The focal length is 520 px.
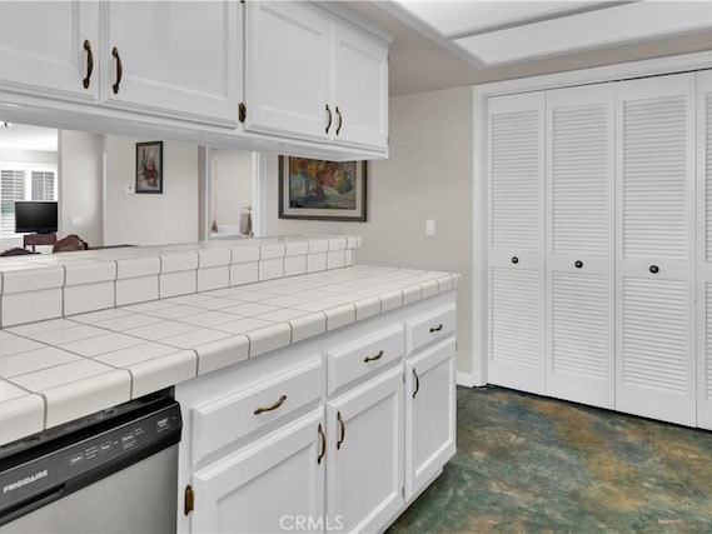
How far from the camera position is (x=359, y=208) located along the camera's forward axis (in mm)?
3984

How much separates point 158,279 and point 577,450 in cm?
218

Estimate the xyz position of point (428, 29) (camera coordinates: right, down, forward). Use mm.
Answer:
(332, -1088, 2391)

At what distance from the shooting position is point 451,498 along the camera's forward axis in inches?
85.8

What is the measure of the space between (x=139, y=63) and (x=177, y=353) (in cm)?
87

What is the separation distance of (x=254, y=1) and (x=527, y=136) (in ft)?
6.85

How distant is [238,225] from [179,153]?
2.94 feet

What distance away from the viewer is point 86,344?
1144 millimetres

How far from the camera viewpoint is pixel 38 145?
6.78ft

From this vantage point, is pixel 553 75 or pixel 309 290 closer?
pixel 309 290

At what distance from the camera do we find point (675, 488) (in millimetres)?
2270

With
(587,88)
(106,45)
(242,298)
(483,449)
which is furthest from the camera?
(587,88)

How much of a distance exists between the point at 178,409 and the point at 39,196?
1.65 meters

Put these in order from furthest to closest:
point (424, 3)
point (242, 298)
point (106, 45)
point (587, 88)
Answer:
point (587, 88) → point (424, 3) → point (242, 298) → point (106, 45)

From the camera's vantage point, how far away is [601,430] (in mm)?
2870

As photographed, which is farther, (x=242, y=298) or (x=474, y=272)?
(x=474, y=272)

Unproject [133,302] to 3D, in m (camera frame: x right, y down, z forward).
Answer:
(-0.67, 0.11, 1.57)

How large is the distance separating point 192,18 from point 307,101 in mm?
595

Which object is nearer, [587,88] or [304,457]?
[304,457]

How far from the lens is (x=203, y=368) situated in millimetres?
1110

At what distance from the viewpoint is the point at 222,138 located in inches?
73.7

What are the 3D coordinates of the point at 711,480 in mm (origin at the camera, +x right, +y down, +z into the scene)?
(1590, 958, 2334)

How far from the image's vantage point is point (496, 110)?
3430 mm
